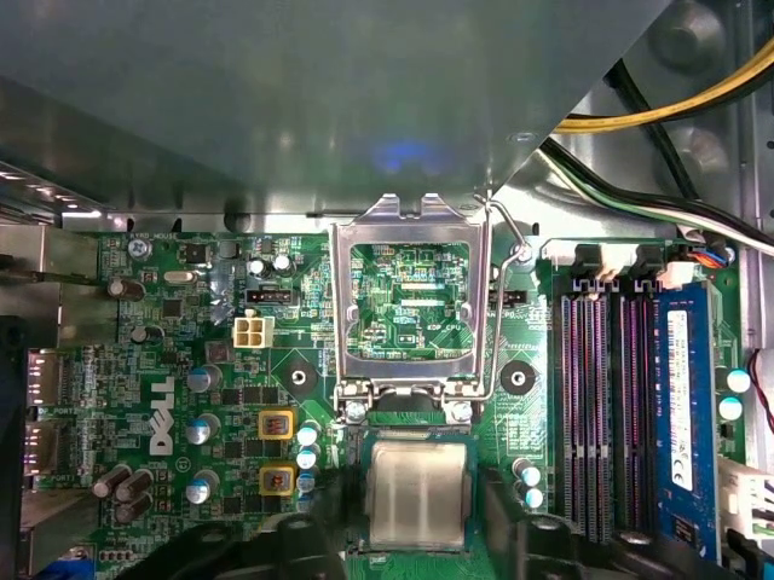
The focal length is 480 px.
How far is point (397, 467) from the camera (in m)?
0.154
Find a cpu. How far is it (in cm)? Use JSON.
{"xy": [419, 483], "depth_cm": 15.3}
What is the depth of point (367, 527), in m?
0.155
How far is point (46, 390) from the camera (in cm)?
15.9
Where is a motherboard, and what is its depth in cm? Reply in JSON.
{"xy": [183, 363], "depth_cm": 16.3}
